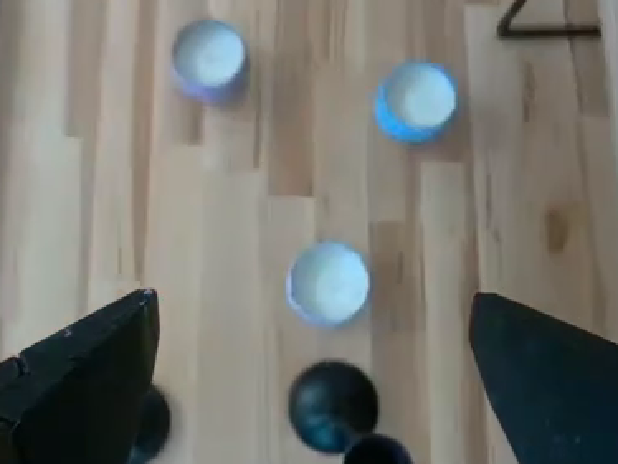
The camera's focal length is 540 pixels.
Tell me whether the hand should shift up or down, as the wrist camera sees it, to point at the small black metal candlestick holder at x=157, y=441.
Down.
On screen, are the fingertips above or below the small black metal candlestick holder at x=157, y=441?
Above.
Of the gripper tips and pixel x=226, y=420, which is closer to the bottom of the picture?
Pixel x=226, y=420.
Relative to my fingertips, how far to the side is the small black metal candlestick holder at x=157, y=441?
Left: 0.100 m.
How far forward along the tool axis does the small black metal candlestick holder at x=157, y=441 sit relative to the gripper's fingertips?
0.228 m.
